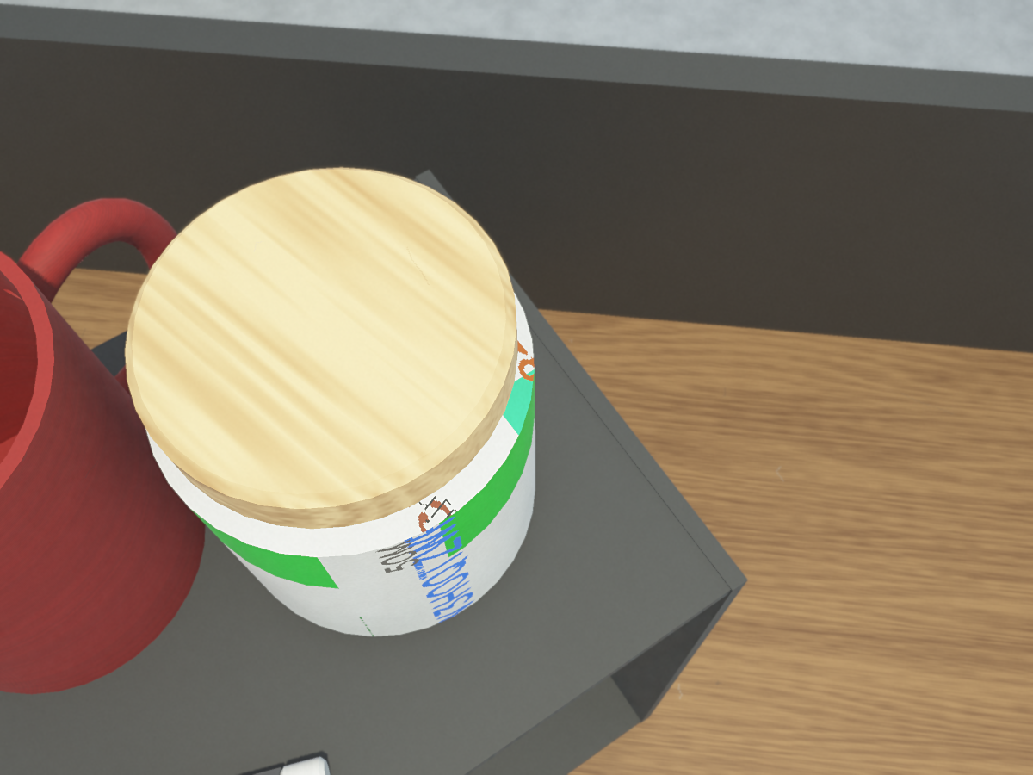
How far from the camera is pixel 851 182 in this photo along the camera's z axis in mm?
454

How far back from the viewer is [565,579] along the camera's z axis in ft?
0.844

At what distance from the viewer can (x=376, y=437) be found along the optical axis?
17.3cm

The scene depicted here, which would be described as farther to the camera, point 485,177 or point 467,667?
point 485,177

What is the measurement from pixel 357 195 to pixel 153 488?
0.288 ft

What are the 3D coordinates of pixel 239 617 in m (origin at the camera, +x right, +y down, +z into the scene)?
(-0.072, 0.060, 0.254)

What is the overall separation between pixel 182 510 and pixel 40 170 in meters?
0.350

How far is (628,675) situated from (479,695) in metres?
0.214

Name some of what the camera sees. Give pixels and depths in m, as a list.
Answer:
- mug (80, 476): 0.194 m

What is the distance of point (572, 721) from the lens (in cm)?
47.9

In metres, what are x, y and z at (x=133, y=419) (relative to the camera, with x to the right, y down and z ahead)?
(-0.087, 0.007, 0.224)

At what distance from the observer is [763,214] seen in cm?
48.2

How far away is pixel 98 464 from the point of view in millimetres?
201

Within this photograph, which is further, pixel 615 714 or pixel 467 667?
pixel 615 714

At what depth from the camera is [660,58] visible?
1.374ft

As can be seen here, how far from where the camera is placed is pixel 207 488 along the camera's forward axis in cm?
17.4

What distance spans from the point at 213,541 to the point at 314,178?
0.114 meters
